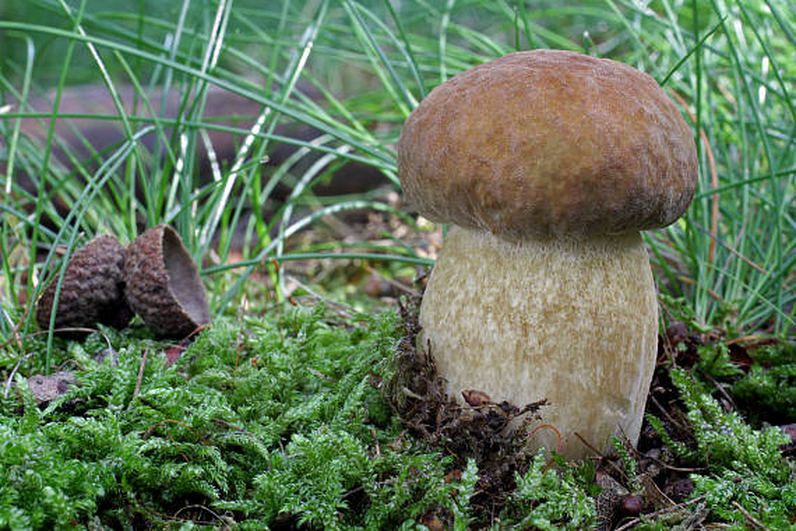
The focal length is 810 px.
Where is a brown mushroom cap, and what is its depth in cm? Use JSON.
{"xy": [549, 148], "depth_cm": 13.6}
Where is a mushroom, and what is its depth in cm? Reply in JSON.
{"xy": [546, 235], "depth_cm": 14.6}
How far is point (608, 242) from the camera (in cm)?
15.1
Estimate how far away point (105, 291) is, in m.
0.19
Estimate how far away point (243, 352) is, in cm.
19.0
